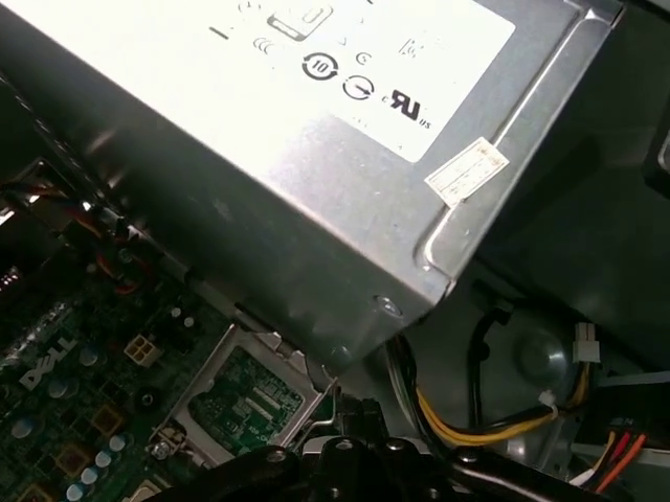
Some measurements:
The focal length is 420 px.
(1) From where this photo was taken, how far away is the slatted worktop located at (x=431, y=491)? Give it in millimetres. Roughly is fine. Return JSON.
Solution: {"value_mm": null}
